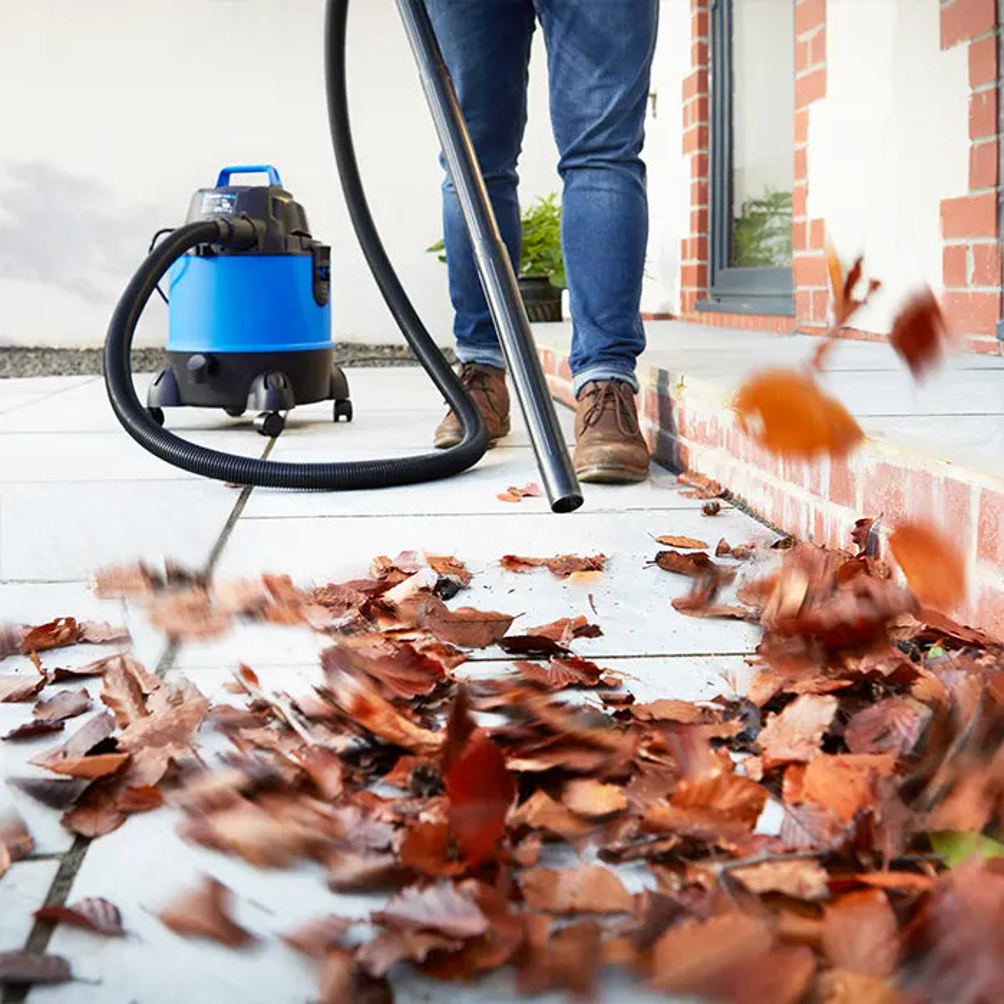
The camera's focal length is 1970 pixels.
Estimate the distance between the camera and the spot at pixel column 201, row 631. No need to be exact. Say it as you would aloud.
two hundred two centimetres
Estimate the distance between the camera and the spot at pixel column 935, row 151. No need to be exact. Say it as you would aloud.
three hundred thirty-five centimetres
Estimate the distance between the camera and the brown leather shoe near column 608, row 435. No need to be exact. Say it as you would aloud.
two hundred seventy-three centimetres
Estimate the distance between the camera and the shoe sole near column 611, row 475. No need to be exact. Say it as you would aloud.
two hundred seventy-one centimetres
Estimate the distance between the camera and the wet and dry vacuum cleaner near column 253, row 313. No need to be exact. Say it as you would aloud.
three hundred twenty-eight centimetres
Estimate the distance between the camera and the dry brown leaf near column 254, row 835. No need to be exact. Say it as you would aloud.
one hundred sixty-two centimetres
Tell me if the spot at pixel column 920, row 256 is nearer to the camera than 200 centimetres. (yes/no)
no
